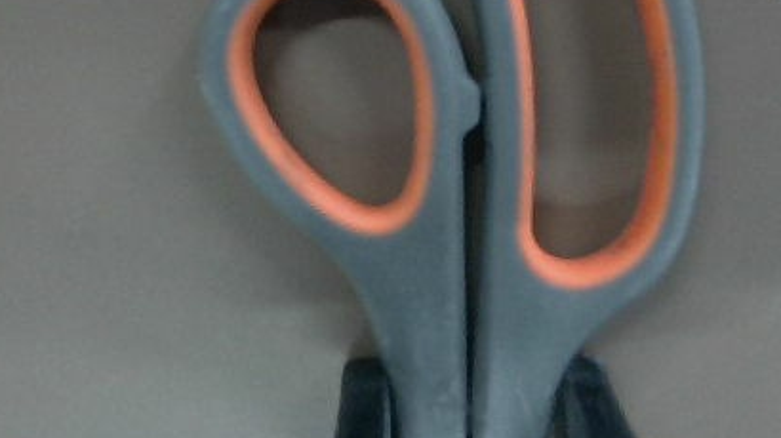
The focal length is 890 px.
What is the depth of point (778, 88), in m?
0.148
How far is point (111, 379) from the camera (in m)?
0.153
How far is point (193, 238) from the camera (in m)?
0.150
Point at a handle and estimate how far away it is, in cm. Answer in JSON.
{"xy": [543, 303], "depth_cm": 14.3}
